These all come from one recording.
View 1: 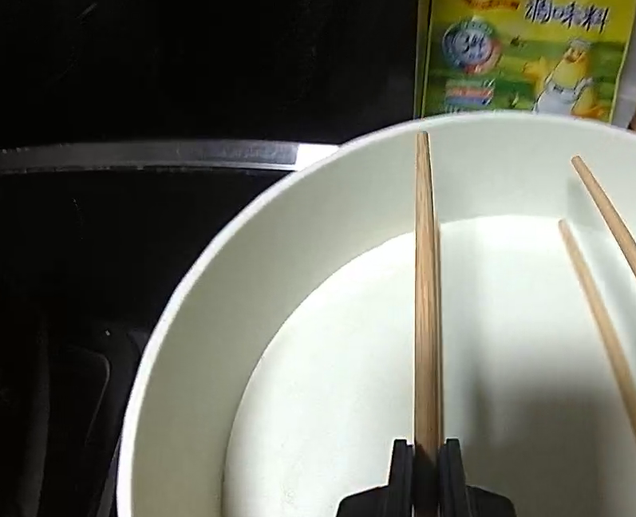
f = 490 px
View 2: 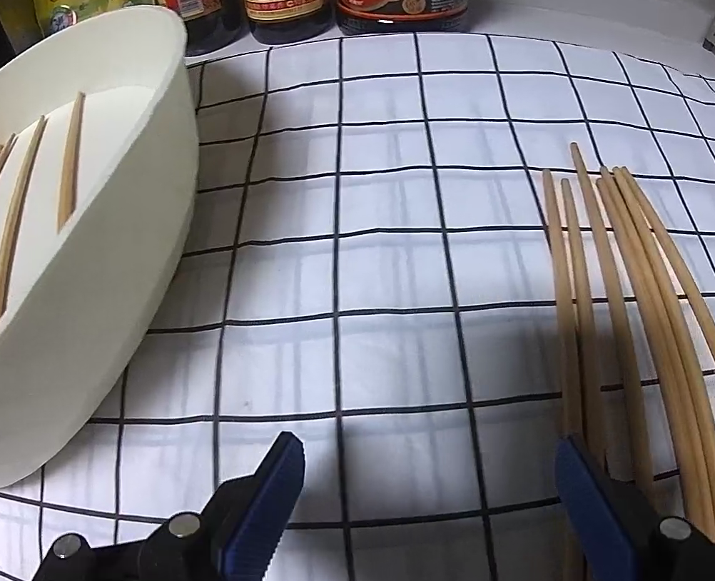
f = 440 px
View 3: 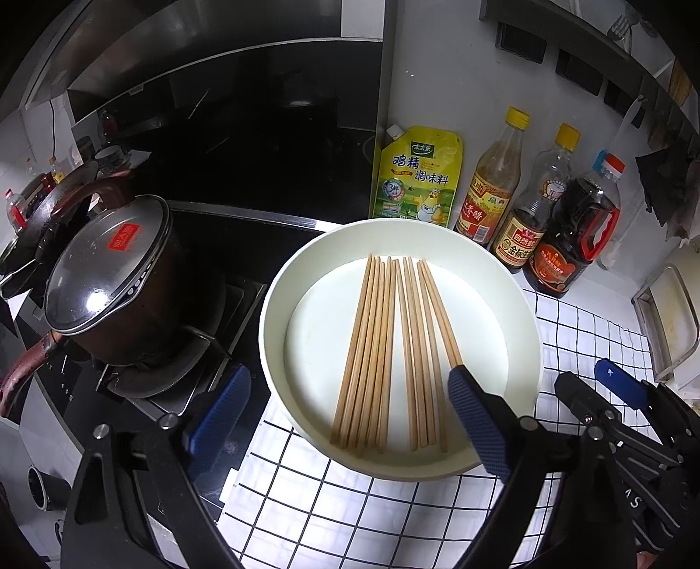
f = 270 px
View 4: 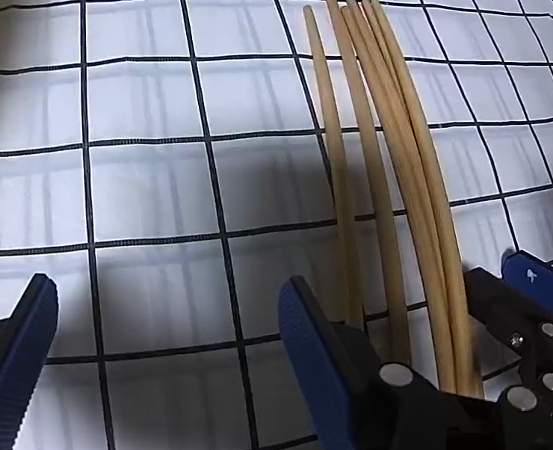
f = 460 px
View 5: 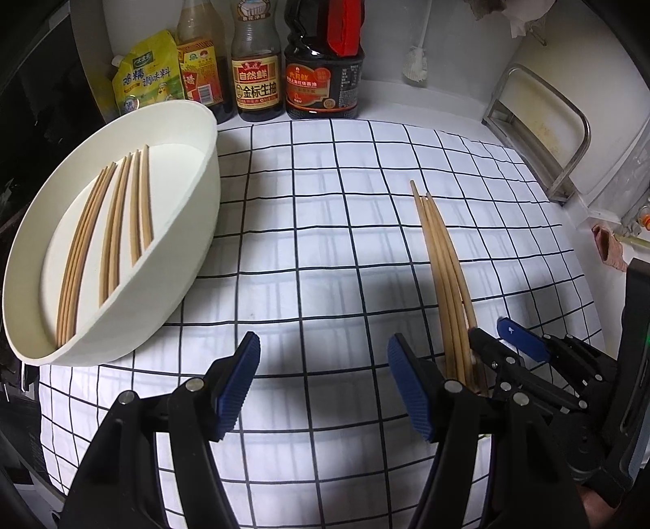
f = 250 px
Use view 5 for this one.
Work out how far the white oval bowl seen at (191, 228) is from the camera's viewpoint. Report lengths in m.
0.133
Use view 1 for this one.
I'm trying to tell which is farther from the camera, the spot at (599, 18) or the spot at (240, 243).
spot at (599, 18)
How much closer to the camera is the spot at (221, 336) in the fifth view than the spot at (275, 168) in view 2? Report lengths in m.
0.053
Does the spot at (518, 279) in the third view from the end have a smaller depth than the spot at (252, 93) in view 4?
no
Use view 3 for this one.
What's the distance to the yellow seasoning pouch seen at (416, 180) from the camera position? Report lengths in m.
0.378
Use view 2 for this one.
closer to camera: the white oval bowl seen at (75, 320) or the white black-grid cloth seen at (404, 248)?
white oval bowl
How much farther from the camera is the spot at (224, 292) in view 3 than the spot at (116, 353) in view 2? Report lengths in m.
0.148
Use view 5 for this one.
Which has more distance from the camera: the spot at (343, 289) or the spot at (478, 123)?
spot at (478, 123)
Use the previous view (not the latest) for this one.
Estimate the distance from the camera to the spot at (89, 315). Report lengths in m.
0.141
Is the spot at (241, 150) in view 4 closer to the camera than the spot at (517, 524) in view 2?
no
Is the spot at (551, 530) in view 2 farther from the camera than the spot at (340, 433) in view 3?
no
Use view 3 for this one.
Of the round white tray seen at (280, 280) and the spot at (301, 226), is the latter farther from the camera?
yes
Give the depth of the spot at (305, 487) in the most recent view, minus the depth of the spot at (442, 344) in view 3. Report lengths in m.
-0.167
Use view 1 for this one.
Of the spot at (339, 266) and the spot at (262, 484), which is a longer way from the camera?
spot at (339, 266)
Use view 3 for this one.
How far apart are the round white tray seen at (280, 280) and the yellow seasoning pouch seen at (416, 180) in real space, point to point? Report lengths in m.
0.262
